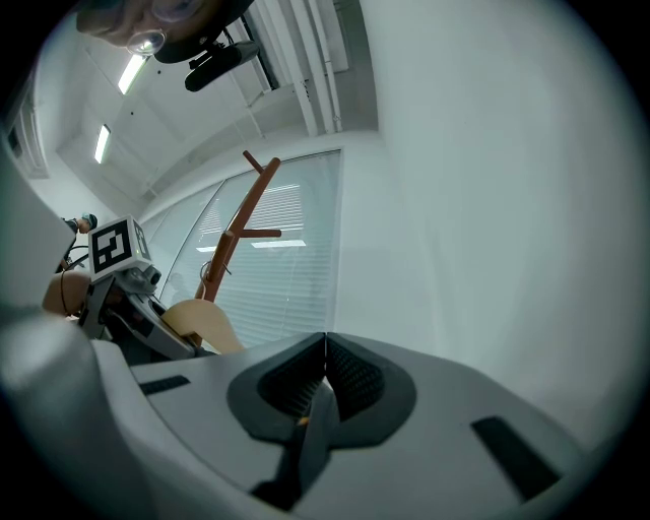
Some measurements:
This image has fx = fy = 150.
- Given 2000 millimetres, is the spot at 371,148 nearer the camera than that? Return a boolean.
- true
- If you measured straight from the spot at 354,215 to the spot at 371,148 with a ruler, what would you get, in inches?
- 24.0 inches
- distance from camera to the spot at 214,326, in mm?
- 154 millimetres
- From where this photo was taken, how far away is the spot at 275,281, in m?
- 0.535 metres
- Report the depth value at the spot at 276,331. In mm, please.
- 454 millimetres
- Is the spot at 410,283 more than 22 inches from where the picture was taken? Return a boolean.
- false
